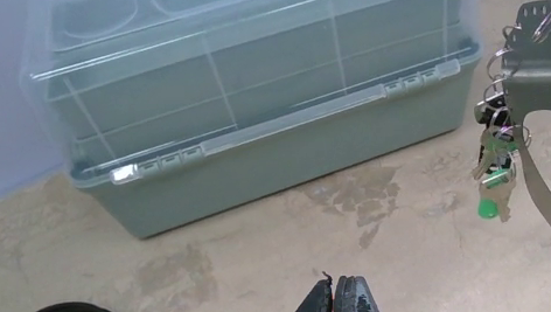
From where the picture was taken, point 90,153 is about 0.481 m away.
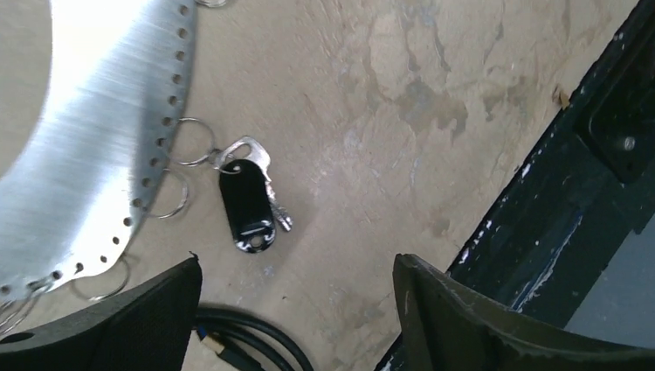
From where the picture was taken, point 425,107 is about 0.214 m away.
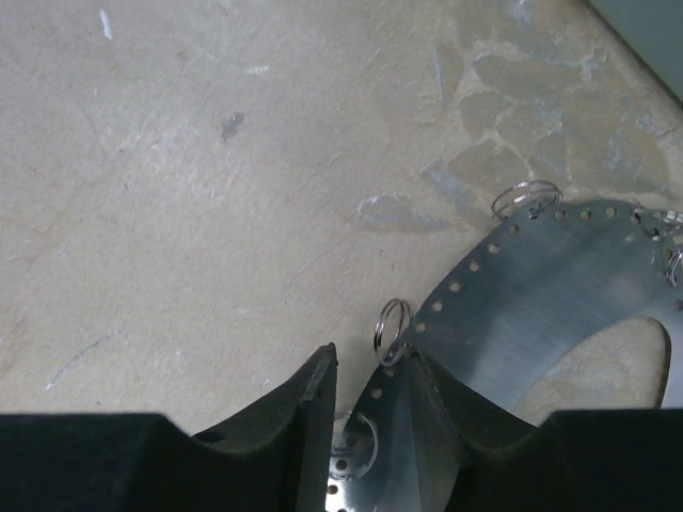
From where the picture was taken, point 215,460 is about 0.044 m away.
